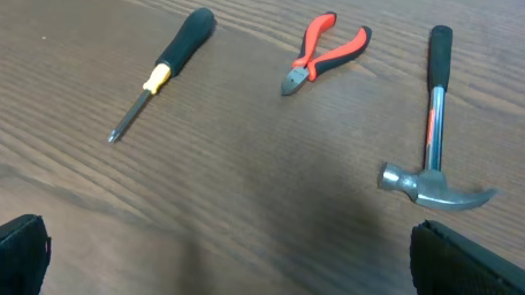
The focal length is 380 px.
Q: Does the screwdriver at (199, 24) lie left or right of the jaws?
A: left
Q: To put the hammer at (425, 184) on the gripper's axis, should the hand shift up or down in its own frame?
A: down
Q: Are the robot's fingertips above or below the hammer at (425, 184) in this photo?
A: Below.
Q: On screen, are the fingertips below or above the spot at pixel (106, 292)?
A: Above.
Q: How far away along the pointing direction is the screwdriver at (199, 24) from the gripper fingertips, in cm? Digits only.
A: 24.7
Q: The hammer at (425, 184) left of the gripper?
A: No.
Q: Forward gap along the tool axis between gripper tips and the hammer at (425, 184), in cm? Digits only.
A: 11.3
